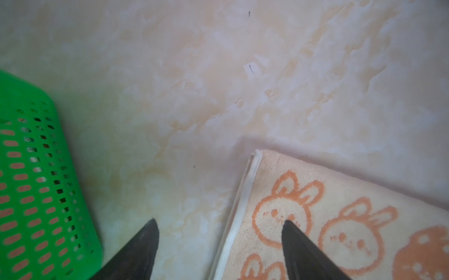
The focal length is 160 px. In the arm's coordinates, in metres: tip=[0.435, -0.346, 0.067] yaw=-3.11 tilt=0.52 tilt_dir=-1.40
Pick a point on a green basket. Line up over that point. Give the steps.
Green basket: pixel (50, 247)
Where the gripper would land: (222, 201)
Offset right in the image ≈ -0.113 m
Offset up in the image ≈ -0.016 m
Image right, in the arm's axes = (cos(yaw), sin(yaw)) = (cos(-3.11), sin(-3.11)) = (-1.000, -0.032)
Image up, in the arm's axes = (-sin(yaw), cos(yaw)) = (0.032, -1.000)
Move = offset right × image right + offset up × image up = -0.113 × (-1.000, -0.032) + (-0.016) × (0.032, -1.000) = (0.112, 0.020) m
New position = tip + move = (0.435, -0.346) + (0.112, 0.020) = (0.547, -0.326) m
Length of the move = √(0.112² + 0.020²) = 0.114 m
Lined up before moving (within 0.02 m)? 0.114 ≥ 0.02, so no
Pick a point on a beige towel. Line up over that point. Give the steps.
Beige towel: pixel (381, 233)
Where the gripper would land: (222, 201)
Offset right in the image ≈ 0.136 m
Offset up in the image ≈ -0.023 m
Image right, in the arm's axes = (cos(yaw), sin(yaw)) = (cos(-3.11), sin(-3.11)) = (-1.000, -0.032)
Image up, in the arm's axes = (-sin(yaw), cos(yaw)) = (0.032, -1.000)
Move = offset right × image right + offset up × image up = 0.136 × (-1.000, -0.032) + (-0.023) × (0.032, -1.000) = (-0.137, 0.019) m
New position = tip + move = (0.435, -0.346) + (-0.137, 0.019) = (0.298, -0.327) m
Length of the move = √((-0.137)² + 0.019²) = 0.138 m
Lined up before moving (within 0.02 m)? 0.138 ≥ 0.02, so no
